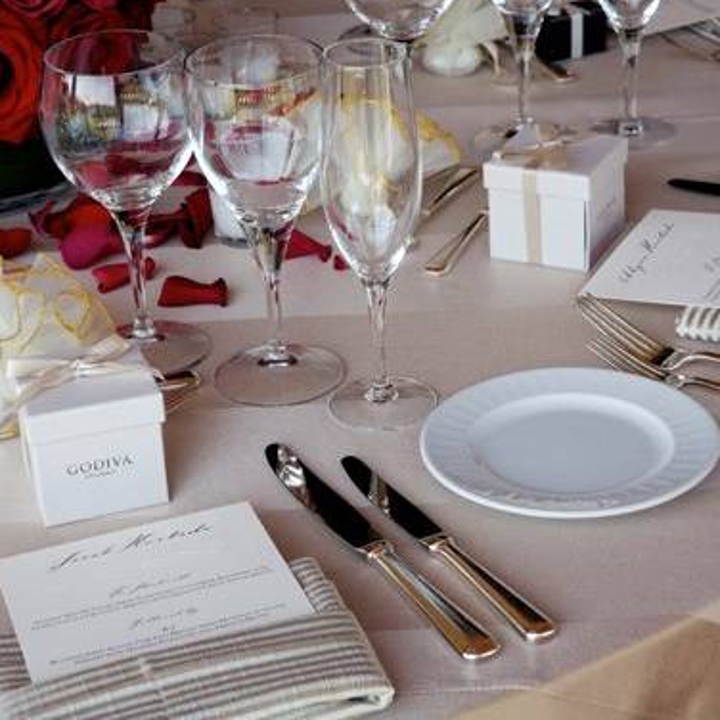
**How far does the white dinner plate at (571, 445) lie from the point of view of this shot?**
~1.5 meters

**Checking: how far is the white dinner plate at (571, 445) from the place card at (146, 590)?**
~0.3 meters

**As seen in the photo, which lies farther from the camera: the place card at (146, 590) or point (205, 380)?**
Point (205, 380)

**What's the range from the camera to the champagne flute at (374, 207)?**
~1.5 meters

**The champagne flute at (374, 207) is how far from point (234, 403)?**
~0.2 meters

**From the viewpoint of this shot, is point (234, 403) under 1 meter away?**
No

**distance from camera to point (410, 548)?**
~1.4 meters

